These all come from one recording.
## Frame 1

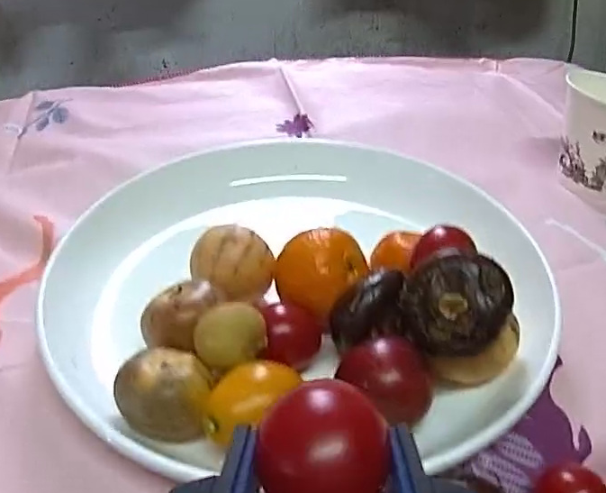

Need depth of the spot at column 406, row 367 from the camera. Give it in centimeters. 20.0 cm
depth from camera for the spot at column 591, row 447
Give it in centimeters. 21.2 cm
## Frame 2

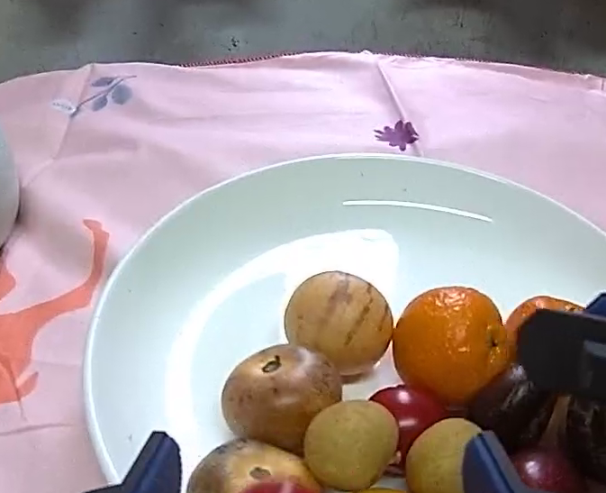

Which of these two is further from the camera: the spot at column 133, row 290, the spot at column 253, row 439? The spot at column 133, row 290
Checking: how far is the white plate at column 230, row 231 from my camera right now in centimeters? 26.6 cm
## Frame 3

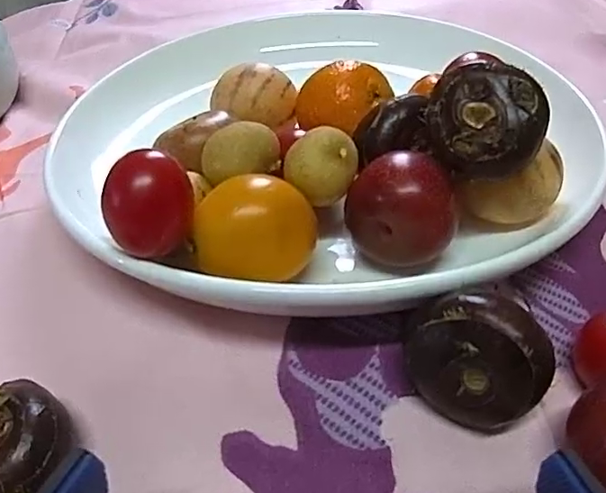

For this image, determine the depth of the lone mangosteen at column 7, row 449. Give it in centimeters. 13.0 cm
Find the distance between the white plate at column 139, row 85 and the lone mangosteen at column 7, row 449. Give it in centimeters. 21.8 cm
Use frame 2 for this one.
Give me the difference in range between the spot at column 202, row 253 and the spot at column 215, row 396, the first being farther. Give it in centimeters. 4.8 cm
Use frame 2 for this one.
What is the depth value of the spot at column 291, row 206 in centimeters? 28.5 cm
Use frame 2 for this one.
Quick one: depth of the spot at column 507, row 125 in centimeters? 39.7 cm
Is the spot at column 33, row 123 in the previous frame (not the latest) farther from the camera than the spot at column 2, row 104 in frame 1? No
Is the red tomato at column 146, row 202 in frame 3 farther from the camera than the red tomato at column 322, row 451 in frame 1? Yes
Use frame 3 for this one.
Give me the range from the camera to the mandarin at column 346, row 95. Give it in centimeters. 22.2 cm
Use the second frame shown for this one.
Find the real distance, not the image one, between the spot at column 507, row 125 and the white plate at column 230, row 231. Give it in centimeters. 24.6 cm
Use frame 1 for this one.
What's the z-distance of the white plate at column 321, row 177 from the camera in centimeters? 35.7 cm
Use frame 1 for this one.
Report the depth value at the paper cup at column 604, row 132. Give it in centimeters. 34.7 cm
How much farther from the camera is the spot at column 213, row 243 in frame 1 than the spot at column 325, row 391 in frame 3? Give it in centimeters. 9.3 cm
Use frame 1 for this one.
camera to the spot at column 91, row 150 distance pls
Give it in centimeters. 40.0 cm
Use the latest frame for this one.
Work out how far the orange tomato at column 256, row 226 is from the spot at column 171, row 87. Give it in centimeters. 16.7 cm
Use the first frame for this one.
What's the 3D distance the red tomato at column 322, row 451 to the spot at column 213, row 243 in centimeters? 16.6 cm
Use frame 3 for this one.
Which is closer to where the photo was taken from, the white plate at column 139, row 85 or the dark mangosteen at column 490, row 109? The dark mangosteen
